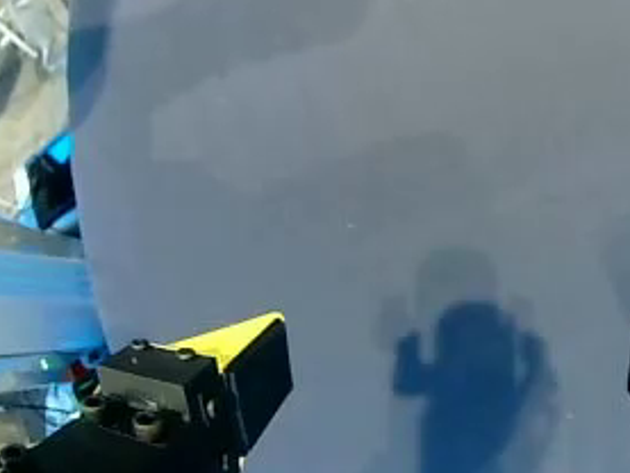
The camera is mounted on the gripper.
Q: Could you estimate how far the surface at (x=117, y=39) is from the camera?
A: About 21.1 in.
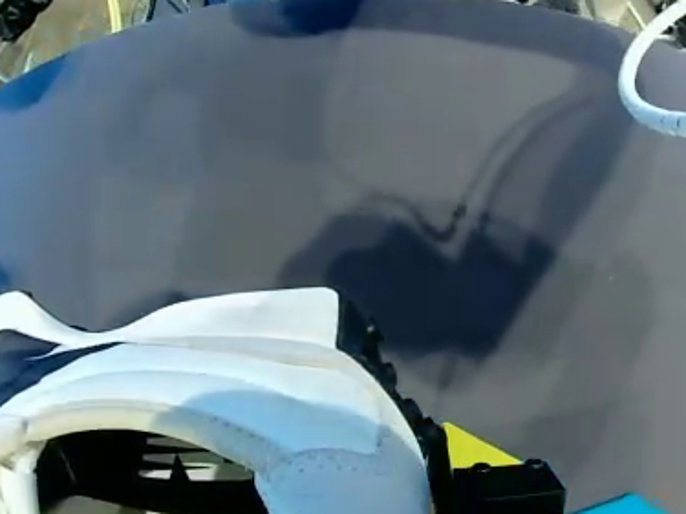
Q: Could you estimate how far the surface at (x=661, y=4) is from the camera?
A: About 47.4 in.
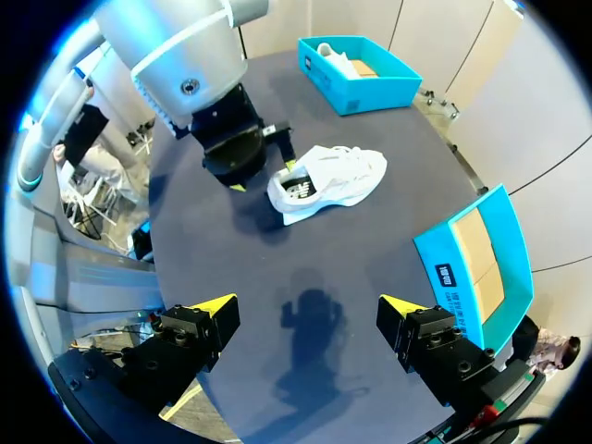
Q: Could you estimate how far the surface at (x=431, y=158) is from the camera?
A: About 19.3 in.
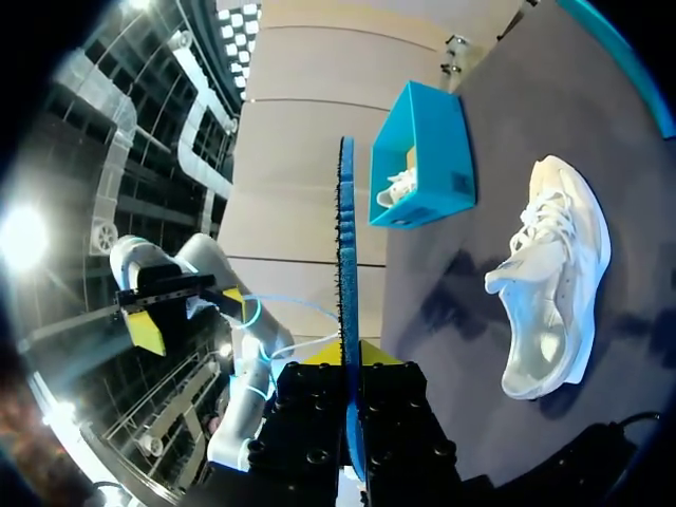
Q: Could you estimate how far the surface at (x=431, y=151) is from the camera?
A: About 14.9 in.
